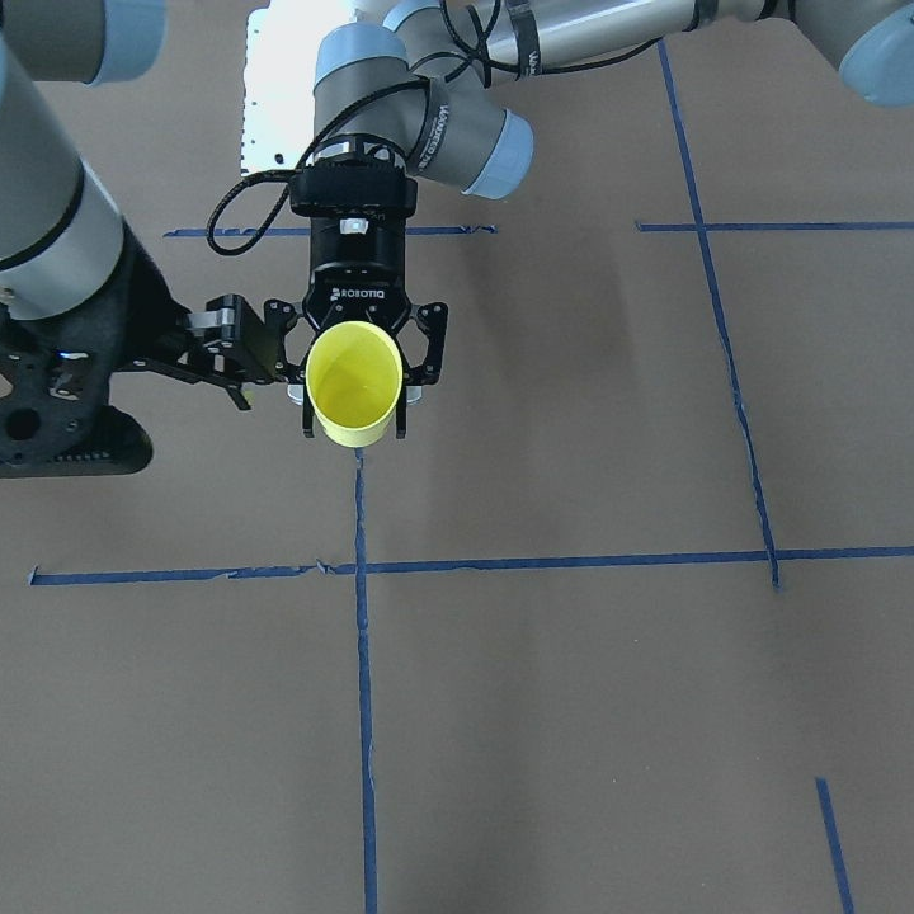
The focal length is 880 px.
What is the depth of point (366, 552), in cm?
84.3
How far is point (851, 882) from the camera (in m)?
0.742
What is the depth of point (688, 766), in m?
0.775
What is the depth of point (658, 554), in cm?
85.2
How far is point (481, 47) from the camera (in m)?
0.795
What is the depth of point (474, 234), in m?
1.005
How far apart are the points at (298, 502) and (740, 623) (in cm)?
43.8
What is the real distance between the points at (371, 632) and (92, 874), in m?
0.302
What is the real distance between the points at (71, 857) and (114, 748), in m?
0.089
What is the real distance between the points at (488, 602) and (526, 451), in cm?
16.4
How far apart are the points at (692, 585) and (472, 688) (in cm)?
23.7
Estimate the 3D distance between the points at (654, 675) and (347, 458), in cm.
36.0
